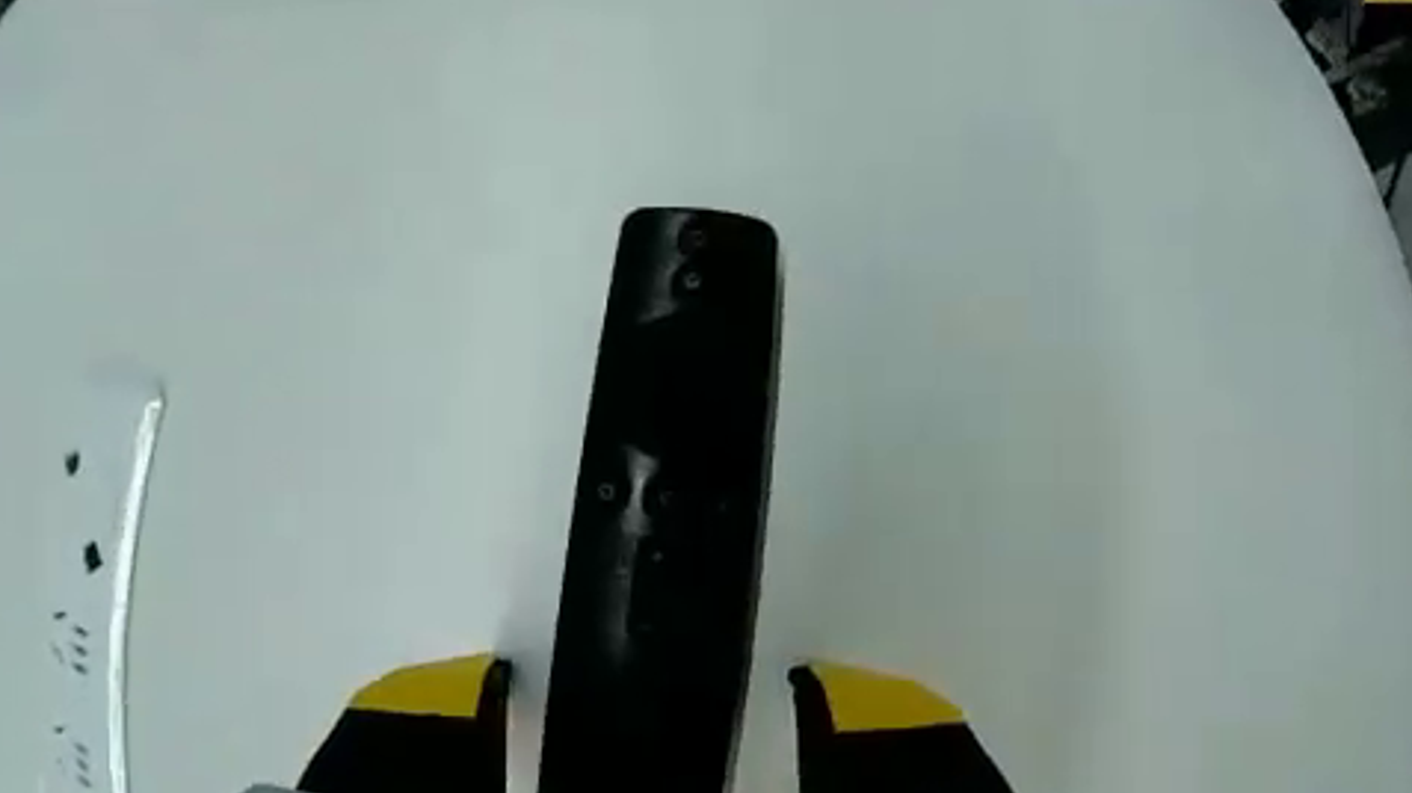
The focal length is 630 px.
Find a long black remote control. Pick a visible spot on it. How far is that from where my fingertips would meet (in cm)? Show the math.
Where the fingertips would meet: pixel (651, 592), depth ≈ 12.4 cm
Long black remote control: pixel (673, 471), depth ≈ 12.8 cm
Forward = object depth − fingertip depth = 12.8 − 12.4 = 0.4 cm
Right of the fingertips ≈ 0.5 cm
Down from the fingertips ≈ -2.6 cm
Straight-line distance = √(forward² + right² + down²) = √(0.4² + 0.5² + (-2.6)²) = 2.7 cm
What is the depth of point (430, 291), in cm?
16.0
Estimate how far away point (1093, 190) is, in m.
0.169
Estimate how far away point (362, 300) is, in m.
0.159
